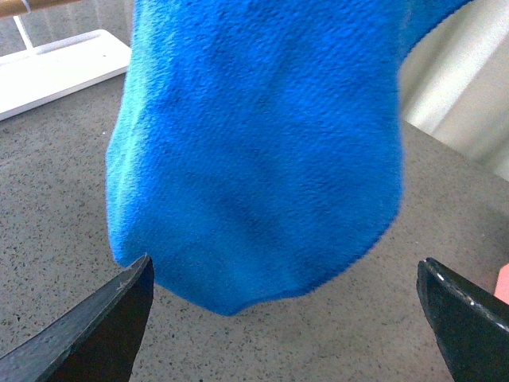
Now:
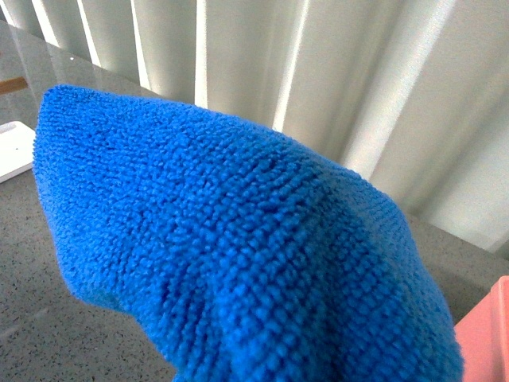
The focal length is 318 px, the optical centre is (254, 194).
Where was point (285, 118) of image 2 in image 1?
hidden
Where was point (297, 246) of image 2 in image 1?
moved
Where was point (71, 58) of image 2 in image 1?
out of view
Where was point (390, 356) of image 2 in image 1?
on the gripper
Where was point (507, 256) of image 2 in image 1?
out of view
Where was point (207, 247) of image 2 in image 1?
moved
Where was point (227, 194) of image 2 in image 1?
moved
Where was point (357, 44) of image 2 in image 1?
out of view
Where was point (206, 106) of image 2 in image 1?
hidden
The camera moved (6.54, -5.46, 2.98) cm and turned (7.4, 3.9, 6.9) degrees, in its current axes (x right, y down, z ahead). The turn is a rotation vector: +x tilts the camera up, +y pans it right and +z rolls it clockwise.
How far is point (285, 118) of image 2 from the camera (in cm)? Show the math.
Match in image 1: hidden, so can't triangulate
Depth by eye ≈ 50.9 cm
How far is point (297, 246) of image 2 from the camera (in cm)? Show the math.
Match in image 1: it moved, so can't triangulate
Depth by eye ≈ 6.4 cm
